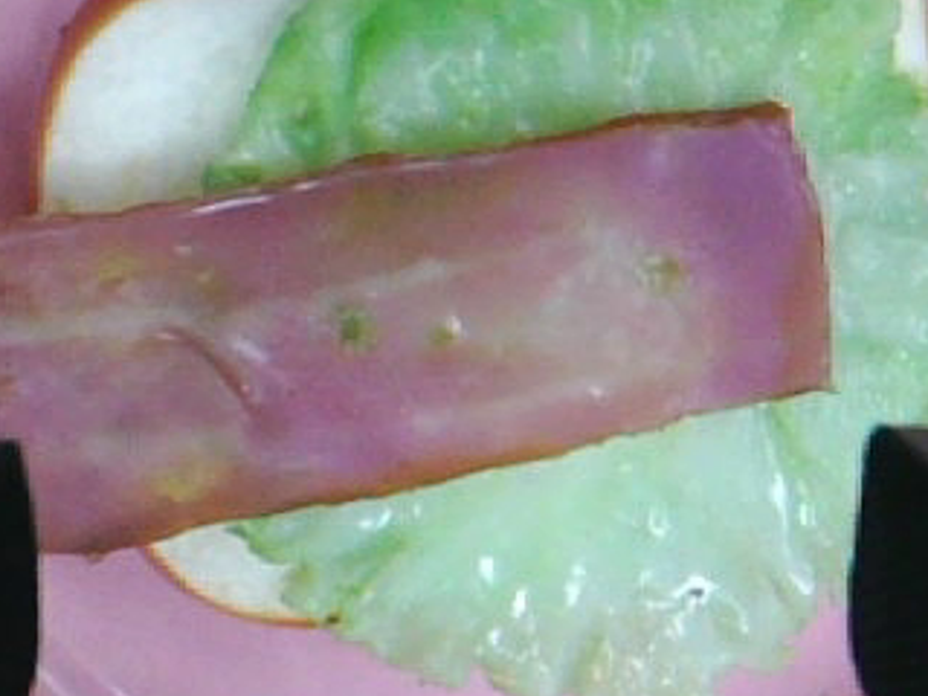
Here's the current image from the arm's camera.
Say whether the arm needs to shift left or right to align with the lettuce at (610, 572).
right

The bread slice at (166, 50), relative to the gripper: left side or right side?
left

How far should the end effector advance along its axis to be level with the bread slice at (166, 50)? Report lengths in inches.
3.1 in

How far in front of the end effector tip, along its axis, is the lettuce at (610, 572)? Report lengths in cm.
6.8 cm

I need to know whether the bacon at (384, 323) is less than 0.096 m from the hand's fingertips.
yes

